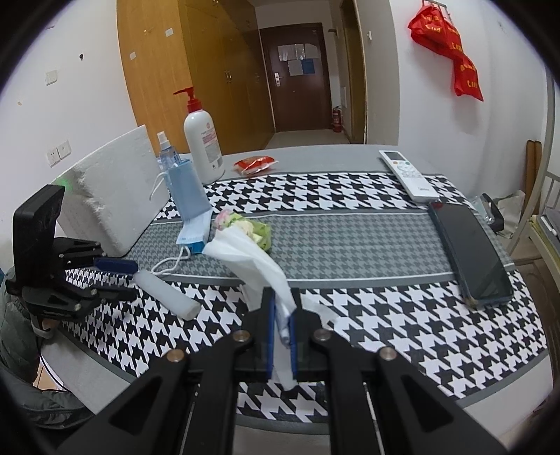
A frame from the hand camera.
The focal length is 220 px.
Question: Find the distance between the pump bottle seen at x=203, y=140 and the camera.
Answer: approx. 34.6 cm

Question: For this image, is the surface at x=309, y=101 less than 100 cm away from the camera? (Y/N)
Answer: N

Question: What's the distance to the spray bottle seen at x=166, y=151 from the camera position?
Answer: approx. 38.9 cm

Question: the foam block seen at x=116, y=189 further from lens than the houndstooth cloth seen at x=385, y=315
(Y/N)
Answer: Y

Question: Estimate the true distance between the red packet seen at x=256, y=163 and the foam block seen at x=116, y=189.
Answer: approx. 24.8 cm

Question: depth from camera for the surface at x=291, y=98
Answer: approx. 309.2 cm

